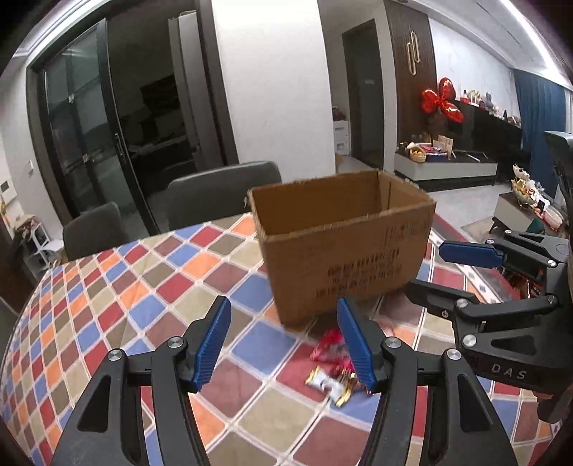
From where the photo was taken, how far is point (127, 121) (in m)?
1.148

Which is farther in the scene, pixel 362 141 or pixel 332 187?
pixel 362 141

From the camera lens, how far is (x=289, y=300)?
0.869 feet

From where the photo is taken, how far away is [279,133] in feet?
3.809

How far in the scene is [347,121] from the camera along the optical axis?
296.6 centimetres

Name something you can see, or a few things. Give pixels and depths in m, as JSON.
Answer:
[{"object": "cardboard box", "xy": [344, 244], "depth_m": 0.231}, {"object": "silver-and-gold candy bar", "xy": [328, 384], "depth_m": 0.216}, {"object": "checkered tablecloth", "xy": [143, 287], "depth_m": 0.396}, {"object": "red wrapper", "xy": [328, 346], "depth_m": 0.252}]

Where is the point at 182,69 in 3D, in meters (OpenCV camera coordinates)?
(-0.651, -1.125, 0.970)

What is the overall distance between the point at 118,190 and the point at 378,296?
1.675 meters

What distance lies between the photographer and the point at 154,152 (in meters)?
1.396

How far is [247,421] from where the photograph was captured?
0.193 m

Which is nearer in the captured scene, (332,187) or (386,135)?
(332,187)

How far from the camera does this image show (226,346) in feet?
0.926

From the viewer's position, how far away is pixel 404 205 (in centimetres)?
30.7

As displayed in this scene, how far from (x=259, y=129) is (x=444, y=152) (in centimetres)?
209.2

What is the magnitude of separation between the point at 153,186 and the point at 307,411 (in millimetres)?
1777

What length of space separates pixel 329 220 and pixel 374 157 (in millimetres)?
2881

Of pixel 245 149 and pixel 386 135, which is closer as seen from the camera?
pixel 245 149

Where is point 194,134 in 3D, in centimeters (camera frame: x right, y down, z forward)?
(-59.9, -73.5, 126.7)
